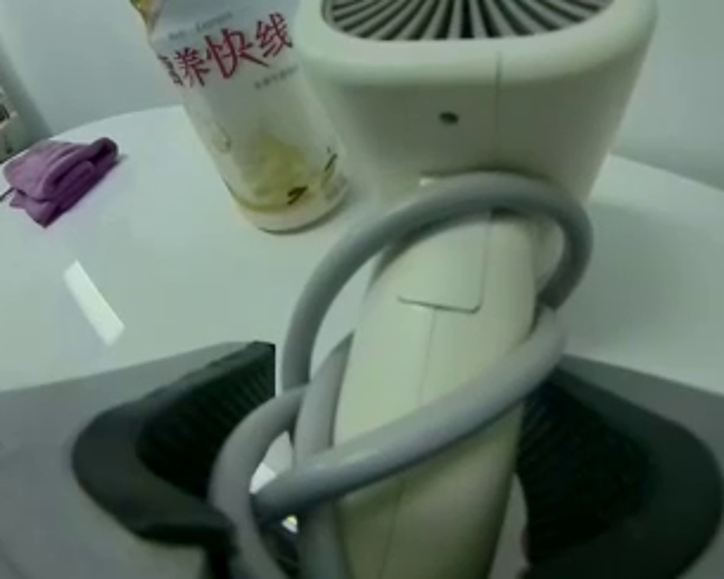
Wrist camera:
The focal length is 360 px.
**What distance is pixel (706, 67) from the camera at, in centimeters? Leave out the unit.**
11

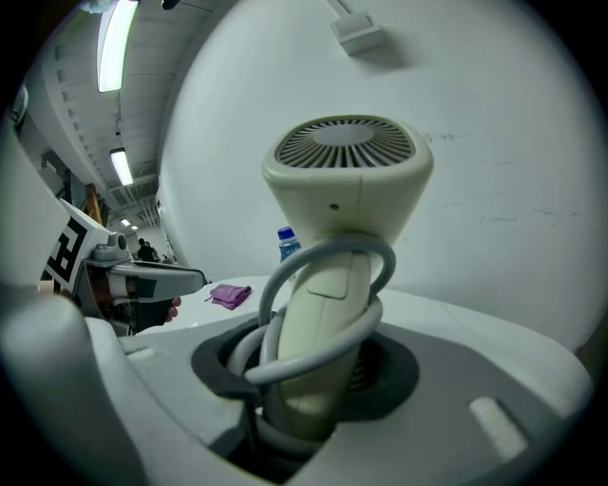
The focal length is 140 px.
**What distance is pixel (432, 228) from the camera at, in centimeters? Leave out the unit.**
22

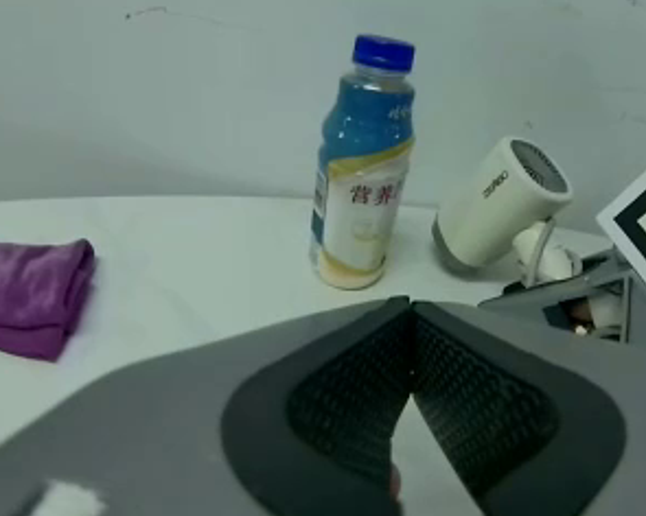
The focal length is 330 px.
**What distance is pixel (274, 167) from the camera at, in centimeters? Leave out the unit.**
36

